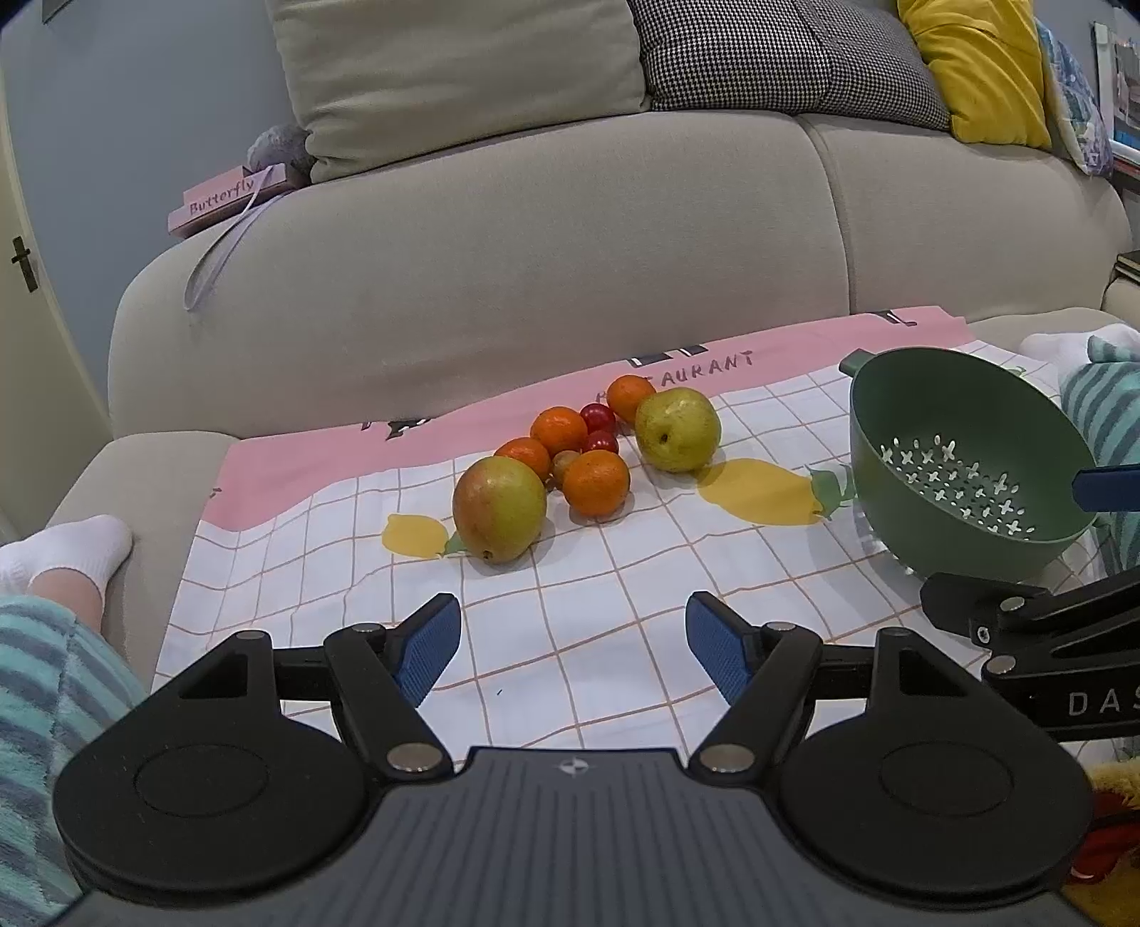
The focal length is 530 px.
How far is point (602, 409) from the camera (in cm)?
44.0
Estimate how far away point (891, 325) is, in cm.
51.6
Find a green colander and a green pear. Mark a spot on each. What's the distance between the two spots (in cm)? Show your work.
Green colander: at (967, 461), depth: about 34.2 cm
Green pear: at (678, 423), depth: about 35.9 cm
Difference across the image: about 24.7 cm
Depth difference = 35.9 - 34.2 = 1.7 cm
Distance = sqrt(difference across the image^2 + depth difference^2) = sqrt(24.7^2 + 1.7^2) = 24.8 cm
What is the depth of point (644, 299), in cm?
54.1
